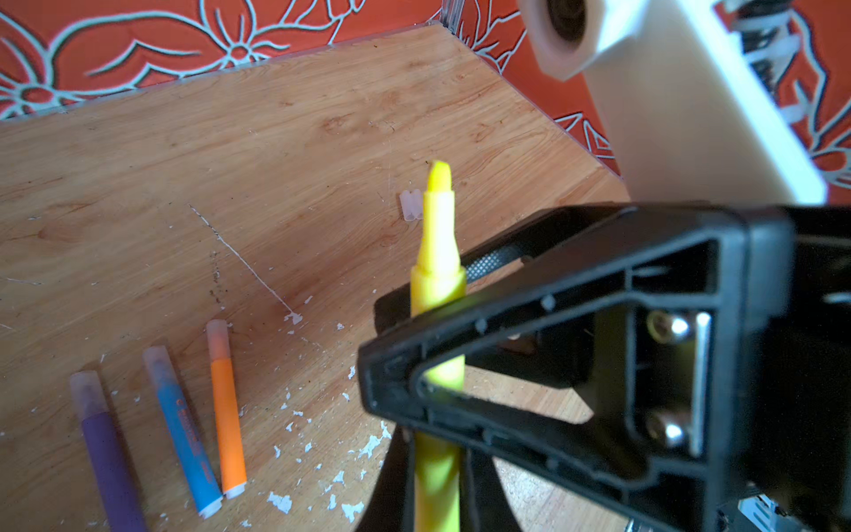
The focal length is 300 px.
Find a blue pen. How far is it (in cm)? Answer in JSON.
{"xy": [196, 466], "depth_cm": 22.4}
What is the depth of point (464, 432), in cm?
7.3
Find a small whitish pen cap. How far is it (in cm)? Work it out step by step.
Position in the image: (87, 394)
Edge pixels: (80, 372), (94, 415)
Size in pixels = √((94 - 80)² + (415 - 372)²) = 45 px
True size ≈ 3.5 cm
Distance = focal length × true size / size in pixels = 300 × 3.5 / 45 = 23.3 cm
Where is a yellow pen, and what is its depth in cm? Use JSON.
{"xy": [439, 275], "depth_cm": 7.4}
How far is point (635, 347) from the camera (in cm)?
6.8
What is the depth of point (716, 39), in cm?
6.4
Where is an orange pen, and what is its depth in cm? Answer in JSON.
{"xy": [232, 457], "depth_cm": 23.2}
